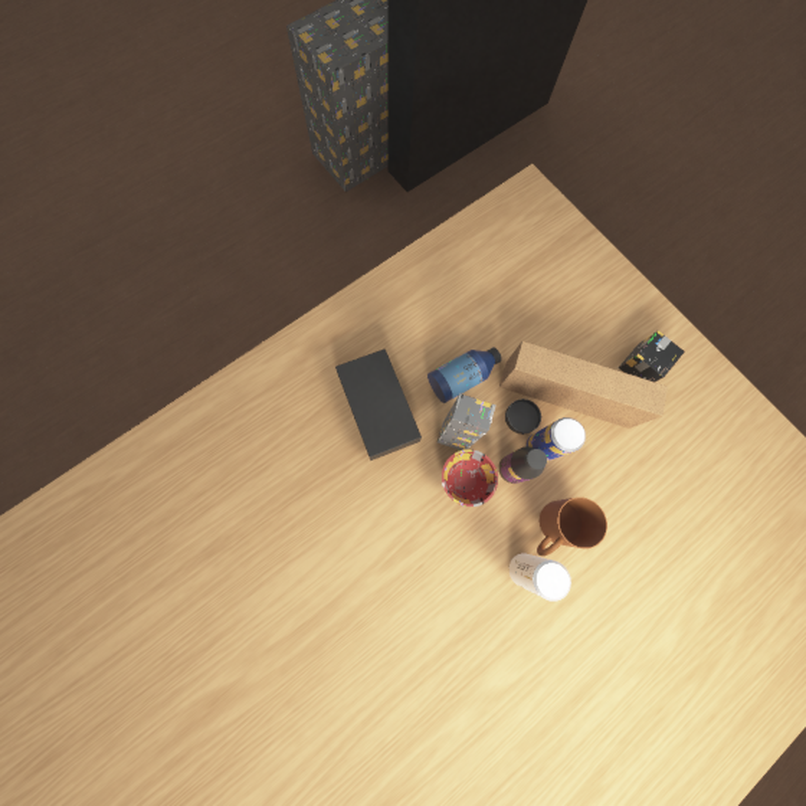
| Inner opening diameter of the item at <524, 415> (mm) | 59 millimetres |
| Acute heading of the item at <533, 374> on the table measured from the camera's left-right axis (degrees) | 18 deg |
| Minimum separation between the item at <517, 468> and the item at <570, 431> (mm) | 11 millimetres |
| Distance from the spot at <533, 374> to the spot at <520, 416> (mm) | 109 millimetres |
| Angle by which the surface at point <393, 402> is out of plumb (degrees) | 90 deg |
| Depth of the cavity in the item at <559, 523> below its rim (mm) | 87 millimetres |
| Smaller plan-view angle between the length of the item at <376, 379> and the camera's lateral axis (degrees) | 68 deg |
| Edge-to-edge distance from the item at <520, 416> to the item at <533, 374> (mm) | 12 millimetres |
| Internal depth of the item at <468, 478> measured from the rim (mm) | 48 millimetres |
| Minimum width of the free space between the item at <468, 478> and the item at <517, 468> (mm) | 16 millimetres |
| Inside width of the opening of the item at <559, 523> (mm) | 73 millimetres |
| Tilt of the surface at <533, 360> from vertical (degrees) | 90 deg |
